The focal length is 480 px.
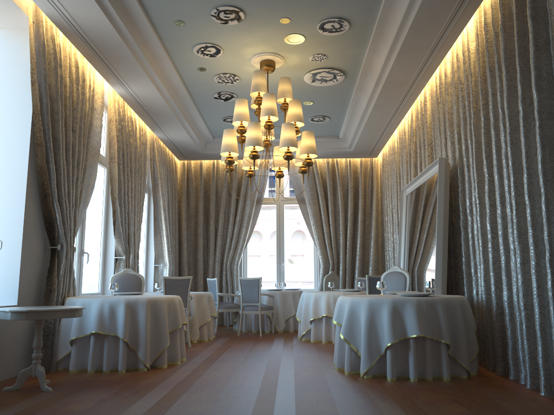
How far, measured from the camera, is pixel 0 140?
5.58 meters

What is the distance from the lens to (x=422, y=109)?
321 inches

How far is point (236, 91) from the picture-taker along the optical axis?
8.39 m

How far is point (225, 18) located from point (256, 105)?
4.23ft

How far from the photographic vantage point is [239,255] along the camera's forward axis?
11485 mm

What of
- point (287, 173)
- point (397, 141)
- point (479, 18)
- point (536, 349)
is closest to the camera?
point (536, 349)

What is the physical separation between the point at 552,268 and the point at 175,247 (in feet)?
28.2

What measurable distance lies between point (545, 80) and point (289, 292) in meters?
6.79

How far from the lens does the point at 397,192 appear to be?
10.2 meters

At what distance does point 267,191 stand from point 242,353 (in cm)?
1232

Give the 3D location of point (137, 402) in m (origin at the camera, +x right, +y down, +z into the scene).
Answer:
(-1.18, 1.64, 4.05)

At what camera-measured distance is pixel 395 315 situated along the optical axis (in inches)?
197

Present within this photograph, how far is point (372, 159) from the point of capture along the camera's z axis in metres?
12.1

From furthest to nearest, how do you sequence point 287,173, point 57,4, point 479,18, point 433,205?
point 287,173
point 433,205
point 479,18
point 57,4

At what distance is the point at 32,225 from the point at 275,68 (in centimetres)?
398

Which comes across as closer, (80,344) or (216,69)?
(80,344)

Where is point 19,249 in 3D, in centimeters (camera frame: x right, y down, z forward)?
(-288, 48, 537)

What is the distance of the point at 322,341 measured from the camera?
800cm

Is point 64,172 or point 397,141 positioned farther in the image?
point 397,141

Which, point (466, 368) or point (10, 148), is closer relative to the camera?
point (466, 368)

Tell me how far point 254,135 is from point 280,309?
181 inches

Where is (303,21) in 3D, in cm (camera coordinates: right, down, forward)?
(34, -240, 617)

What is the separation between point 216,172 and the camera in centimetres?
1216
